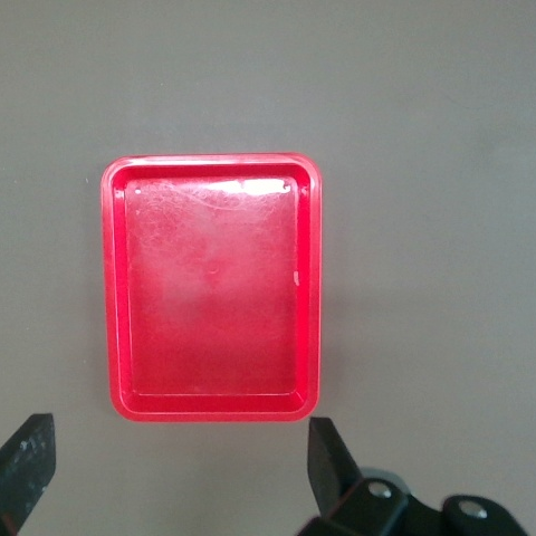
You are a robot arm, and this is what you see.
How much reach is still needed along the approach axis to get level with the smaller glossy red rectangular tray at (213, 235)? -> 0.397 m
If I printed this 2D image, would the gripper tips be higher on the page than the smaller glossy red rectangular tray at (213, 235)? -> no
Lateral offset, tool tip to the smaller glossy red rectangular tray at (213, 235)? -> right by 0.013 m
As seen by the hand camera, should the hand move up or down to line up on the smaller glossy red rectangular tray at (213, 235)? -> up
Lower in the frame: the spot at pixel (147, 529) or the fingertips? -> the spot at pixel (147, 529)
